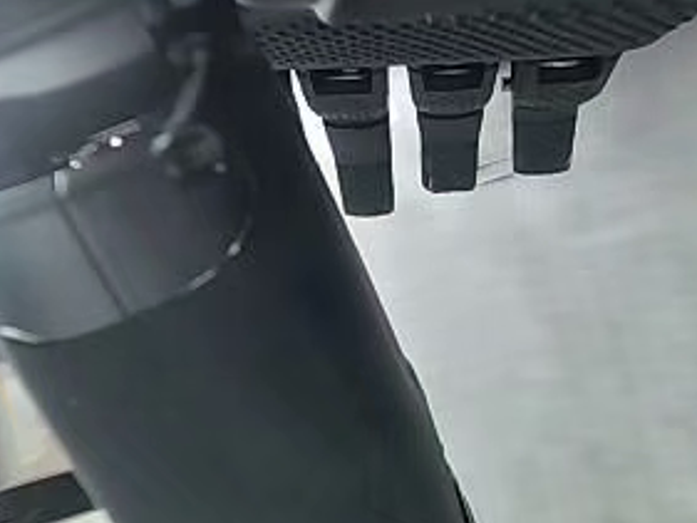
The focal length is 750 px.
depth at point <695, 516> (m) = 0.82
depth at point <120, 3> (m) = 0.07
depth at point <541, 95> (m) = 0.14
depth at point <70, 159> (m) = 0.07
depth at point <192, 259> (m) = 0.08
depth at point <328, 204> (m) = 0.10
